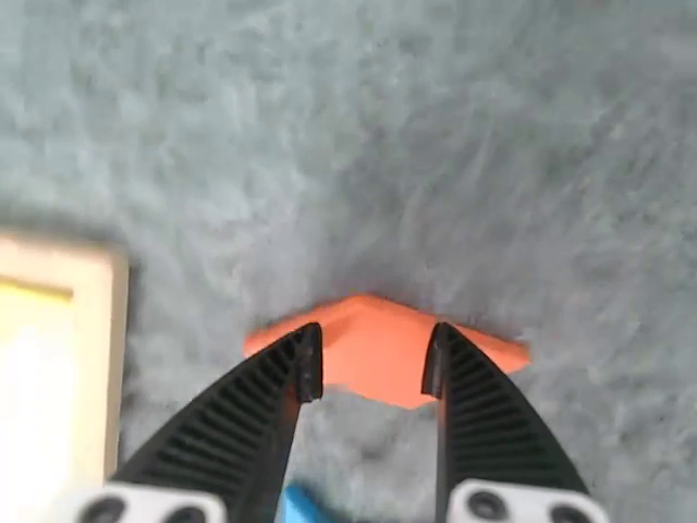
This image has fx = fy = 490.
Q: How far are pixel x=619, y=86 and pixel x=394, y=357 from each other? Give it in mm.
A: 83 millimetres
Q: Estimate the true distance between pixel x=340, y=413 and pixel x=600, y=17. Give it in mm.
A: 117 millimetres
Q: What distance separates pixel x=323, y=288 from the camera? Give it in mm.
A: 129 millimetres
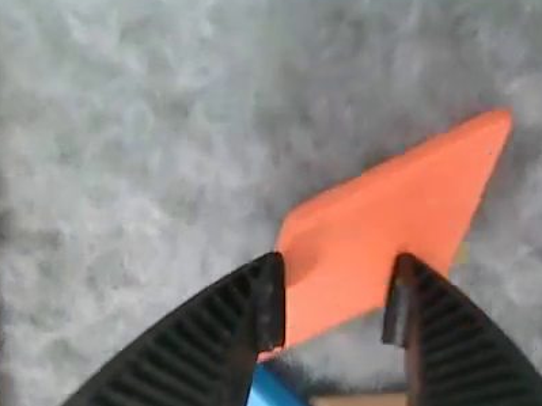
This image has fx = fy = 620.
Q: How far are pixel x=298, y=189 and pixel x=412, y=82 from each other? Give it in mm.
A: 33 millimetres
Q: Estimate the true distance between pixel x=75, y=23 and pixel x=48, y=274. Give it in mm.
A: 58 millimetres
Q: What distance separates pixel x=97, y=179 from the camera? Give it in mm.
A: 135 millimetres
